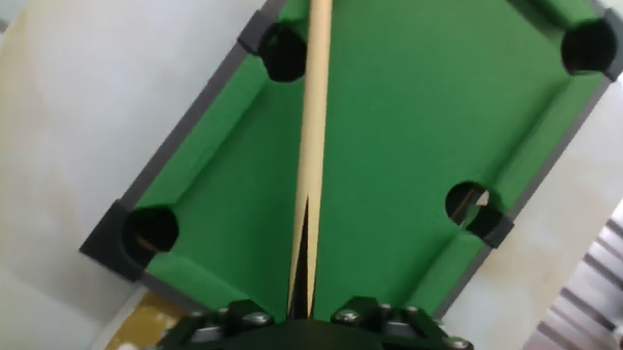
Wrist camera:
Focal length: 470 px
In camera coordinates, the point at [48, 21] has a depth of 327 mm.
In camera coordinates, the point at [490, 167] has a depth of 348 mm.
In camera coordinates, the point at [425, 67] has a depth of 330 mm.
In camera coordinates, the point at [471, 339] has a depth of 430 mm.
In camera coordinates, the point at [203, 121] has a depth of 287 mm.
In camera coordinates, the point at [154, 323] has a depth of 315 mm.
